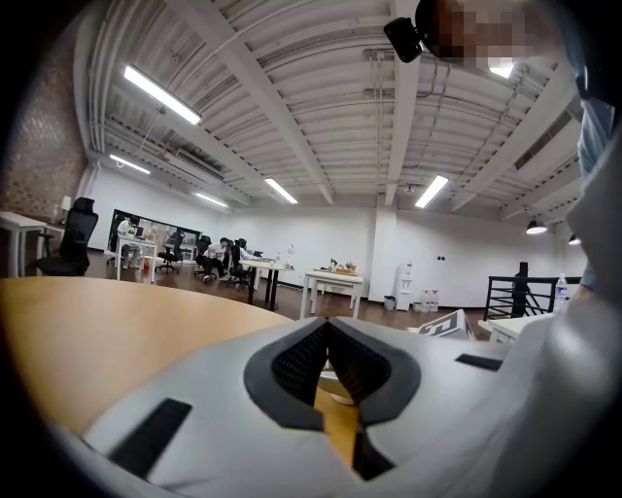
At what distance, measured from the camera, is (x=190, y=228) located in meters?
3.676

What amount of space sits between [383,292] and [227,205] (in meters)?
5.225

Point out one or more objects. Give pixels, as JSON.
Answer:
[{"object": "cup", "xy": [336, 388]}]

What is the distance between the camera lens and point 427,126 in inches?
55.35

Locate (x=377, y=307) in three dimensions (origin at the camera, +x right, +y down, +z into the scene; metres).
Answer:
(1.343, 1.385, 3.037)

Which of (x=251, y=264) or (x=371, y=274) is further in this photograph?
(x=371, y=274)

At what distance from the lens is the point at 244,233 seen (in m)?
4.456

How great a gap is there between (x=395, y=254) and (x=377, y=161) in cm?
220.2

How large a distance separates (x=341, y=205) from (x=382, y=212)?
111.3 centimetres

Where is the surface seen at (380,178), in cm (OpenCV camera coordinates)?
(138.4, -151.6, 294.0)

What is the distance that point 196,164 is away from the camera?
2.355 meters

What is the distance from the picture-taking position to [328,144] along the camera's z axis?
7.221 feet

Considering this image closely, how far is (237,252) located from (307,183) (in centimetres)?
223.7

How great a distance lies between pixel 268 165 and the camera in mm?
2939

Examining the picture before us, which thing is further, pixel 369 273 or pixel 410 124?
pixel 369 273

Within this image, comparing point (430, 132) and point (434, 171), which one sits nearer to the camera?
point (430, 132)

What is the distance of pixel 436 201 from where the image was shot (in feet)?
10.662

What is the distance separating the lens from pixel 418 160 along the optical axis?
2.110 metres
